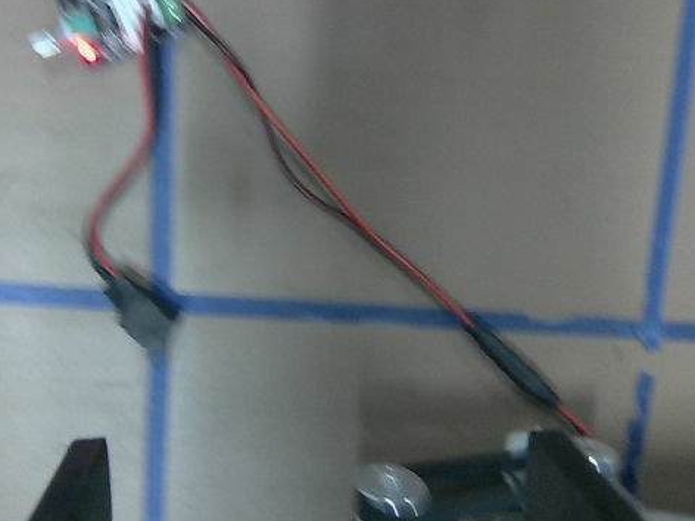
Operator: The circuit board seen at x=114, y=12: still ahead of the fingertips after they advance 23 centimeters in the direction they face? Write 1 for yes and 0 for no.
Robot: 0
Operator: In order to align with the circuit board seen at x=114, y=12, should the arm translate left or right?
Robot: left
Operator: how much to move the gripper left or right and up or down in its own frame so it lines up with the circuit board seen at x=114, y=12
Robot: 7.6 centimeters to the left, then 12.5 centimeters up
